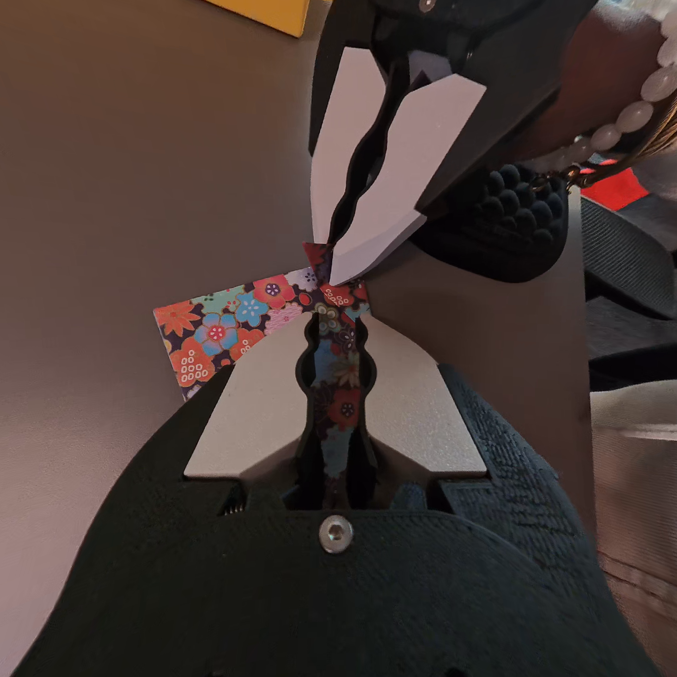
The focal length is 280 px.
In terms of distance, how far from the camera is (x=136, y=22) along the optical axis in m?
0.166

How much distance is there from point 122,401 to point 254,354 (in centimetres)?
6.6

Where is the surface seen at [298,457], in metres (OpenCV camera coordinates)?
(-0.010, 0.029, 0.069)

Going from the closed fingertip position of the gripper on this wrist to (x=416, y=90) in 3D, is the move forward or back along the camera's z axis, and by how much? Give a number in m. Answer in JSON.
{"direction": "back", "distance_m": 0.041}

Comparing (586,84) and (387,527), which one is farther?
(586,84)

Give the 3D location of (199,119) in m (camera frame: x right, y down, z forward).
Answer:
(-0.079, -0.124, 0.161)

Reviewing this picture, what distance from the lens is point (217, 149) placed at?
15.9 cm

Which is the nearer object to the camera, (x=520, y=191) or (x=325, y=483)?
(x=325, y=483)

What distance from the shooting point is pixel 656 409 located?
19.5cm

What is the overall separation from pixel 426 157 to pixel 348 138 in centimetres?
3.6

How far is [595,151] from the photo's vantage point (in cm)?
14.4

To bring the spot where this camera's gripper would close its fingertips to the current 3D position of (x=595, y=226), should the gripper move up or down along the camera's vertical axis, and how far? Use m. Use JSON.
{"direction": "up", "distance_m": 0.102}

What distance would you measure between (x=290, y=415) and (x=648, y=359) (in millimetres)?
508

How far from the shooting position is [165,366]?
12.5cm

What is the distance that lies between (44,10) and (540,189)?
30.1 centimetres

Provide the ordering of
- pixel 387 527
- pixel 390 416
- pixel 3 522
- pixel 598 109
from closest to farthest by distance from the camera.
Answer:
pixel 387 527 < pixel 390 416 < pixel 3 522 < pixel 598 109

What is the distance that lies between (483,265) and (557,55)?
0.106m

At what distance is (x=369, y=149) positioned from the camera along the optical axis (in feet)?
0.402

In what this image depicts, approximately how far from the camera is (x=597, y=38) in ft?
0.340

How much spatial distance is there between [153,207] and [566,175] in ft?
0.744

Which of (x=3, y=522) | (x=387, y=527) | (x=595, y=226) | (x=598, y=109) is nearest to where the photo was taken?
(x=387, y=527)

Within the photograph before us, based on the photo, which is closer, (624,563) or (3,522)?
(3,522)

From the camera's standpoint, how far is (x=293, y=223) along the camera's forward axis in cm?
16.0

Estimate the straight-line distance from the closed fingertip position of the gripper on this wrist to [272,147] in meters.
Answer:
0.114

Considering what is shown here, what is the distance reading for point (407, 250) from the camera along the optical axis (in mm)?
175

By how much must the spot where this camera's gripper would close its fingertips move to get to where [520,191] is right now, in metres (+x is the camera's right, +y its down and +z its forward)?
(0.118, -0.085, 0.040)

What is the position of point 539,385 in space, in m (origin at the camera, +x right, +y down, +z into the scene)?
(0.122, 0.029, 0.173)
